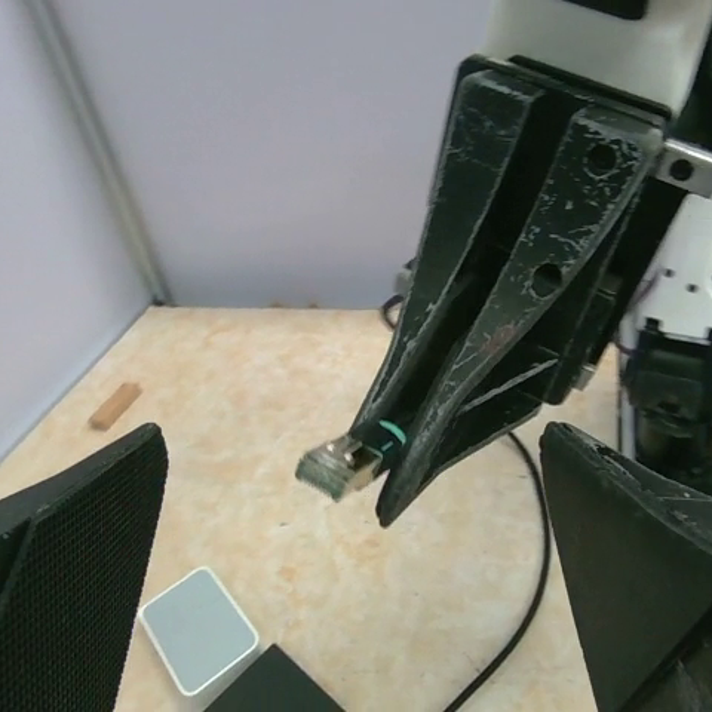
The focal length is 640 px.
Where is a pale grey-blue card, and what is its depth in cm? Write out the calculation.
Pixel: (198, 631)
Edges: (161, 657), (236, 605)
Span in the image = √((236 - 161)² + (657 - 605)²) = 91 px
Actual span ≈ 7.0 cm
Depth = focal length × actual span / span in the image = 640 × 7.0 / 91 = 49.2 cm
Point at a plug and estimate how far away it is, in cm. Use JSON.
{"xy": [340, 467], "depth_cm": 14.5}
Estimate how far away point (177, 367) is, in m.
0.885
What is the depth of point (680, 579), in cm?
8.6
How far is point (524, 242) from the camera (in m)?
0.171
